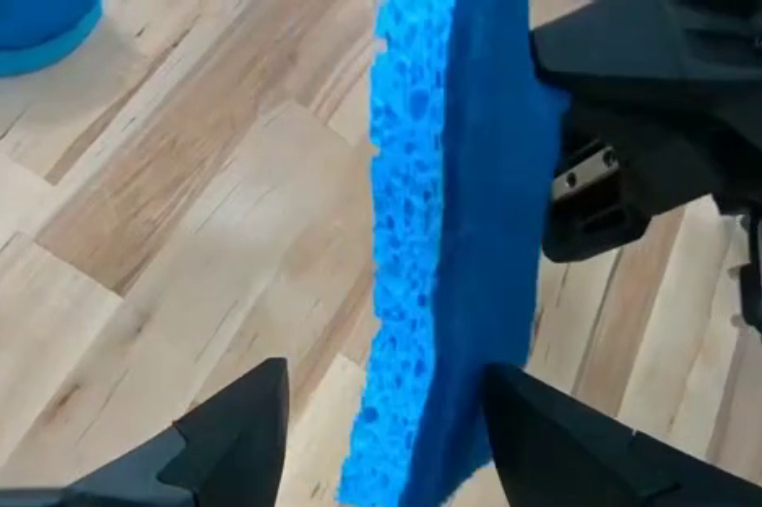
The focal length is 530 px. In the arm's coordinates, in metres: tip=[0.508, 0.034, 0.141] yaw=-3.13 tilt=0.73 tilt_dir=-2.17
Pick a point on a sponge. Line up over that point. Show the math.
Sponge: at (452, 244)
Where the gripper would land: (398, 389)
Error right in the picture ~ -0.001 m
Error up in the picture ~ 0.025 m
Picture right, in the arm's axes = (cos(yaw), sin(yaw)) = (cos(-3.13), sin(-3.13)) = (-1.000, -0.012)
Picture up, in the arm's axes = (-sin(yaw), cos(yaw)) = (0.012, -1.000)
Move = error right * picture right + error up * picture up = -0.001 * (-1.000, -0.012) + 0.025 * (0.012, -1.000) = (0.001, -0.025) m
Goal = tip + move = (0.508, 0.034) + (0.001, -0.025) = (0.509, 0.009) m
Length of the move = sqrt(0.001**2 + (-0.025)**2) = 0.025 m
Lined up before the move (within 0.02 m)? 0.025 >= 0.02, so no
